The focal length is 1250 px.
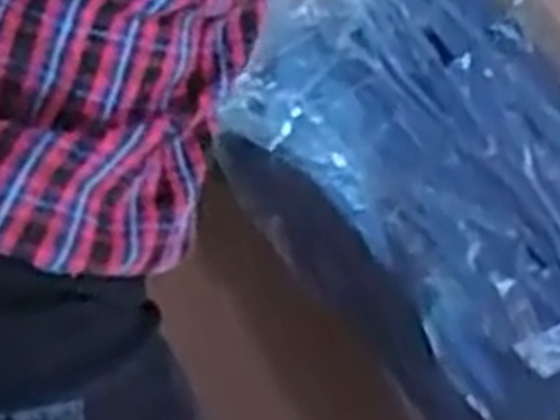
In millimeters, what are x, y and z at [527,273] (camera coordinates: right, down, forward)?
(92, 23, 464)

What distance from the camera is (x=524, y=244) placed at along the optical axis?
466mm

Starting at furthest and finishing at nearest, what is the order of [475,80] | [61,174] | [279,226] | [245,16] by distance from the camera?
[279,226] > [475,80] > [245,16] > [61,174]

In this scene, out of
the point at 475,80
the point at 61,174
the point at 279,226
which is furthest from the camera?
the point at 279,226

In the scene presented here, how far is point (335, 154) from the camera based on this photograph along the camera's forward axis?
1.685ft

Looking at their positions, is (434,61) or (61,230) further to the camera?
(434,61)

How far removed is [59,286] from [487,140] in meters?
0.17

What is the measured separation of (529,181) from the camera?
467 millimetres

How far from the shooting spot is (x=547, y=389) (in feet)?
1.57

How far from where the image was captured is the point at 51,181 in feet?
1.19

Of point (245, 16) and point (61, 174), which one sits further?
point (245, 16)

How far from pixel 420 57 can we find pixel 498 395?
139 mm

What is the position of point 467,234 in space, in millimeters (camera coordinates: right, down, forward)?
(71, 9, 475)

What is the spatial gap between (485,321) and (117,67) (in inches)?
7.69

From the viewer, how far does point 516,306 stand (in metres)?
0.46

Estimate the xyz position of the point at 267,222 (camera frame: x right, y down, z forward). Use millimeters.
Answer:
(-6, 6, 578)

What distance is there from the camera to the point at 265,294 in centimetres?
58.9

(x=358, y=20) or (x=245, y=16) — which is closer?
(x=245, y=16)

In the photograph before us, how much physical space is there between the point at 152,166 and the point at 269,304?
0.696 ft

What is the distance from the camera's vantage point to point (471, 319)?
50.0cm

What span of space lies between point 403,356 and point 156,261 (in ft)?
0.62

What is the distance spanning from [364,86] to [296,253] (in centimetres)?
10.6

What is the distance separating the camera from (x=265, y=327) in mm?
589
